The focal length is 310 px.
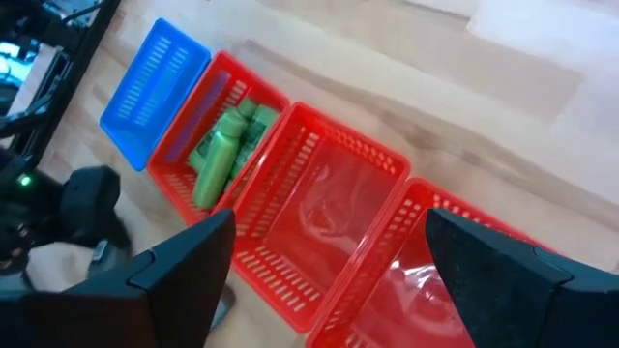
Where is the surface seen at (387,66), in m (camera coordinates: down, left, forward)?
(-0.101, -0.076, 0.298)

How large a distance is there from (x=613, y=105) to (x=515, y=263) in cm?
23.3

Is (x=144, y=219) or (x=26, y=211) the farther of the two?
(x=144, y=219)

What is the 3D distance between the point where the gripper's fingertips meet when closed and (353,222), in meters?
0.183

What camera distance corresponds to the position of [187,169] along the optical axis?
1.194 feet

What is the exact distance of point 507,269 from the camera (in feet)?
0.248

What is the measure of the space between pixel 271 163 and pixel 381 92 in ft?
0.404

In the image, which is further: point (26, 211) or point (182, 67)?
point (182, 67)

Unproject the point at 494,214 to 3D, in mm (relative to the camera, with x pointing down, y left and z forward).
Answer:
(32, -144, 241)

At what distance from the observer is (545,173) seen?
0.758 feet

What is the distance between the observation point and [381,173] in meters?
0.281

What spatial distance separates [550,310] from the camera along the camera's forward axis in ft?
0.212

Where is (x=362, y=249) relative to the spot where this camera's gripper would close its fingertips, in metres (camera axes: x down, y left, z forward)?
(0.036, -0.028, 0.115)

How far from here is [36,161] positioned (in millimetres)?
552

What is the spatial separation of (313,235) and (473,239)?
8.76 inches

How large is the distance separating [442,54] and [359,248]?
0.611 ft

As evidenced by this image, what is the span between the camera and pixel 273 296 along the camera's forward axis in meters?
0.253

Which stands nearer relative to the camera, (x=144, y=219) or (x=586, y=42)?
(x=586, y=42)

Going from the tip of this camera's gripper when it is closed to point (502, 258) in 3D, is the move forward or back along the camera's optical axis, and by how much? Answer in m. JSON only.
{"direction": "back", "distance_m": 0.033}

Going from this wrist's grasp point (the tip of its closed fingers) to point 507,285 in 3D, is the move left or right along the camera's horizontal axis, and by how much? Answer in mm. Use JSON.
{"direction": "right", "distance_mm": 38}

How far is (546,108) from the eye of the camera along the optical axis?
0.776 ft

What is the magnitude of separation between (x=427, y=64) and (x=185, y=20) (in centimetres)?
34.2

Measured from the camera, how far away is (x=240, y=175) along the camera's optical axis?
27.9 cm

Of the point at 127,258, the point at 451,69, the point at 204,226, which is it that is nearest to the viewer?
the point at 204,226

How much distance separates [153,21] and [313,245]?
1.372 feet

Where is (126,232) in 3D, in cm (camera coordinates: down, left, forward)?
(8.1, 24.6, 42.5)

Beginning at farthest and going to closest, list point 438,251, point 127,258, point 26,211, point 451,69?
point 127,258 → point 26,211 → point 451,69 → point 438,251
